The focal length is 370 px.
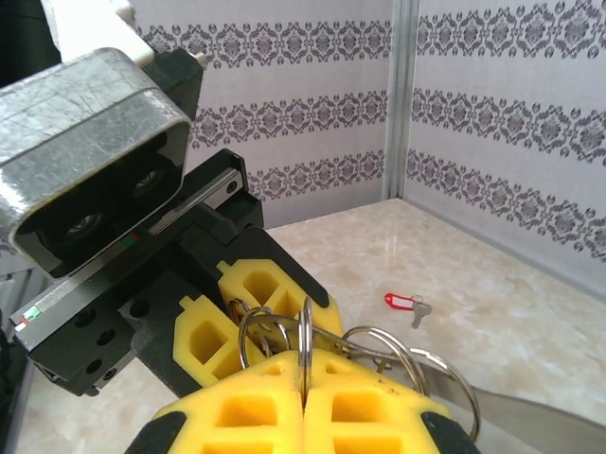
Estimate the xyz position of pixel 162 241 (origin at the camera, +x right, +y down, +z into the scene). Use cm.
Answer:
(-4.8, 0.4, 12.8)

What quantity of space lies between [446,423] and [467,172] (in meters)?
0.743

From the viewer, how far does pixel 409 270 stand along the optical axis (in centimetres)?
60.1

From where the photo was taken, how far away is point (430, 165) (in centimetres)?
81.1

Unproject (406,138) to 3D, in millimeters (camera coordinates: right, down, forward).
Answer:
(238, -213, 855)

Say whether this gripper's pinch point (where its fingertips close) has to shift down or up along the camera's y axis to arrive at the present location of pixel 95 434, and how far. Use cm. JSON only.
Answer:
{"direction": "down", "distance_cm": 16.6}

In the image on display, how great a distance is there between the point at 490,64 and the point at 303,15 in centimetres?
34.1

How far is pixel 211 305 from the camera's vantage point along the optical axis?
12.0 cm

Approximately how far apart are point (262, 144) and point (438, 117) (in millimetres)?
363

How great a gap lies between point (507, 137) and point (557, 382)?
1.334ft

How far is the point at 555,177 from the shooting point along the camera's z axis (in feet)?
1.874

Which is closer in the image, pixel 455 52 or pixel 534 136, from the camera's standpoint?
pixel 534 136

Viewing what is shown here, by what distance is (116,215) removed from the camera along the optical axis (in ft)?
0.348

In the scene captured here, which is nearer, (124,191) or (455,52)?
(124,191)

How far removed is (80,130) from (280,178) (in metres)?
0.728

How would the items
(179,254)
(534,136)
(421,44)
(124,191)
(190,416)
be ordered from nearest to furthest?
(190,416)
(124,191)
(179,254)
(534,136)
(421,44)

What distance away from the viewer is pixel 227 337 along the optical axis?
4.64 inches

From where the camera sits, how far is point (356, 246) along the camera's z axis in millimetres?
674

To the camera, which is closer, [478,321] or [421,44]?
[478,321]

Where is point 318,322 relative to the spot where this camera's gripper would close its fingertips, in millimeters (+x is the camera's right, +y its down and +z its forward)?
(5, -4, 36)

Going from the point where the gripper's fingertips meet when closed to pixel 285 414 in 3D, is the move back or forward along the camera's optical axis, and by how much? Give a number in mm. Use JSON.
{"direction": "back", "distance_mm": 30}

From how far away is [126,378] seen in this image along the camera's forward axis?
42.4 centimetres

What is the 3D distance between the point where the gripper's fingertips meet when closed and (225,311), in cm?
5.0

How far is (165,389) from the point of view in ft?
1.340

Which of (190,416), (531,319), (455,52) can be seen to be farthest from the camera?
(455,52)

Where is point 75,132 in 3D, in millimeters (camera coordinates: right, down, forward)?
(-43, -19, 70)

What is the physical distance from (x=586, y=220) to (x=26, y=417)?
29.67 inches
